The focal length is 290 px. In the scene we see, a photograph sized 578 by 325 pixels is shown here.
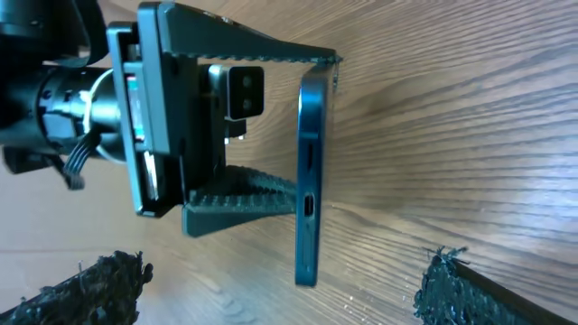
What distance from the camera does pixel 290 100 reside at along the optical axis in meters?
0.388

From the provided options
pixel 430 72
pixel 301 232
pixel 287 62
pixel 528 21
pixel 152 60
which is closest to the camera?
pixel 301 232

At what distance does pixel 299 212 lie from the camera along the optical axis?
92mm

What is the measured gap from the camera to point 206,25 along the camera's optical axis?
0.125 metres

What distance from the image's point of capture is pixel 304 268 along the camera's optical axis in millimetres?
100

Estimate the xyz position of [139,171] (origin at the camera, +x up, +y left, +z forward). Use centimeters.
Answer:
(-0.5, 7.6, 15.0)

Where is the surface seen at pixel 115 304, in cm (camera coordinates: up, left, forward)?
(-4.0, 4.8, 8.1)

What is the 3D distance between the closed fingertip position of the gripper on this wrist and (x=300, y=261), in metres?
0.007

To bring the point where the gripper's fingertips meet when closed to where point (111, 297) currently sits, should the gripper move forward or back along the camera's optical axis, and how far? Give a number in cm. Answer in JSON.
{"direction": "back", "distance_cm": 1.7}

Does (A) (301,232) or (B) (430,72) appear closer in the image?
(A) (301,232)

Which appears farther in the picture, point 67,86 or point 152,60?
point 67,86

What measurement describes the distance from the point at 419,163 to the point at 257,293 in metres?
0.262

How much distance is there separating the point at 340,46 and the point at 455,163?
0.185 metres

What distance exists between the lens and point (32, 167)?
0.200 m

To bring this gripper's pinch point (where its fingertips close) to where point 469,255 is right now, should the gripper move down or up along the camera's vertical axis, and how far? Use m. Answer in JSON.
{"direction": "down", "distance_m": 0.031}

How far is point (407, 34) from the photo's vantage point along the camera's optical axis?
0.878 feet

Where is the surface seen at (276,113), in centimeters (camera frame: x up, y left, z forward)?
(6.7, 1.3, 40.8)

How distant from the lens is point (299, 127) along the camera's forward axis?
82mm

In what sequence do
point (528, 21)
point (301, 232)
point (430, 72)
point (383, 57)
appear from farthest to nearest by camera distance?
1. point (383, 57)
2. point (430, 72)
3. point (528, 21)
4. point (301, 232)

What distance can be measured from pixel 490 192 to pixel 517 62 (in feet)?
0.298

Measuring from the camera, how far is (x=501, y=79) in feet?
0.670

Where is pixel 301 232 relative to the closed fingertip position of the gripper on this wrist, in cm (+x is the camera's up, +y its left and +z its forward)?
(1.2, -0.5, 0.0)

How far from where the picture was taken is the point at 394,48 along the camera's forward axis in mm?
276

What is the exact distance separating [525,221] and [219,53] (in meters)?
0.206

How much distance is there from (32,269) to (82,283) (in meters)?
0.940

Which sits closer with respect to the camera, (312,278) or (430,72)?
(312,278)

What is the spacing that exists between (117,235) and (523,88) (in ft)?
2.978
